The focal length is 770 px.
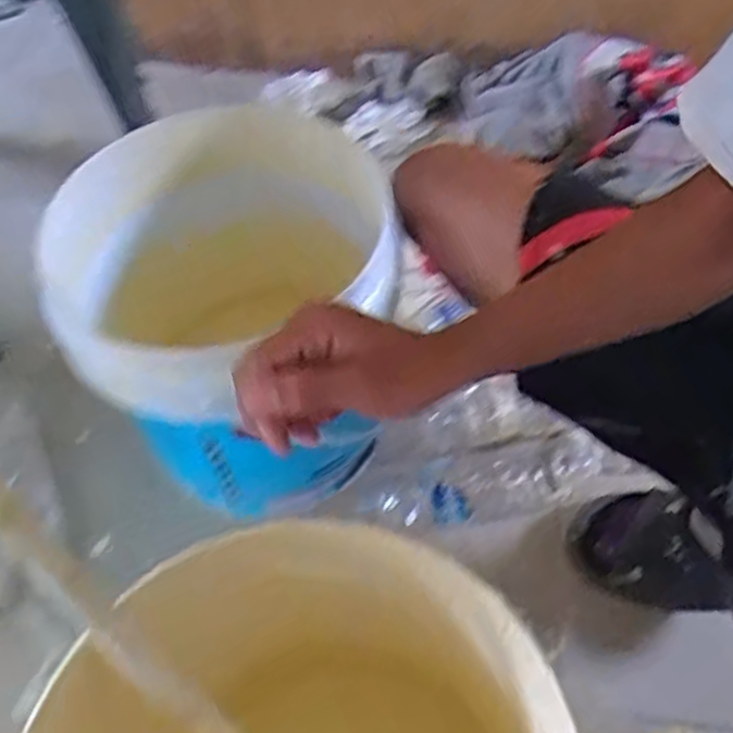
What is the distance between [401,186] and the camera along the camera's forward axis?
0.66 m

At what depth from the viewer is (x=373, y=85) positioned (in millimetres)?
1184

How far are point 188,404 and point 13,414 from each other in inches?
15.31

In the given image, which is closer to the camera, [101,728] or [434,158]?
[101,728]

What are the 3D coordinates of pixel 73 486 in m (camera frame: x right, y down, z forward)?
(-0.310, 0.127, 0.813)

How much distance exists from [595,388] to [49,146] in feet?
3.39

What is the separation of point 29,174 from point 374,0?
0.61m

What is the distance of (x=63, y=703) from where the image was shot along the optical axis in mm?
421

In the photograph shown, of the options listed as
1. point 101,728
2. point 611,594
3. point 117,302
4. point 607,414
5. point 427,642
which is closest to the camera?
point 101,728

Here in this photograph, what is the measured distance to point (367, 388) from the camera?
0.38 meters

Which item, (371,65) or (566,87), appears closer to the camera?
(566,87)

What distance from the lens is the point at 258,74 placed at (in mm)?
1215

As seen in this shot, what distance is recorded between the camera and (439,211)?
67.2 cm

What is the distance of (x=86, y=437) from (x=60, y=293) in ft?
0.65

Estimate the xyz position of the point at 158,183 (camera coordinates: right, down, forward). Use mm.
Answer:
(-200, -176, 739)

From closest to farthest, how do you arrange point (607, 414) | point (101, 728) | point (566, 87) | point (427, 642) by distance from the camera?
point (101, 728), point (607, 414), point (427, 642), point (566, 87)

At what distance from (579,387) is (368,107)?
690 millimetres

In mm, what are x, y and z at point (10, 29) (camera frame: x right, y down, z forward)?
(-625, -590, 1350)

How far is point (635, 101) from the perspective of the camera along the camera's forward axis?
100.5 cm

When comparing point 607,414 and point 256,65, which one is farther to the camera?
point 256,65

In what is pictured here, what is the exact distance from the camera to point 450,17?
1114 millimetres

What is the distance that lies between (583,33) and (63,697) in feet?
3.40

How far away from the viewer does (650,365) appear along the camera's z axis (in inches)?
22.78
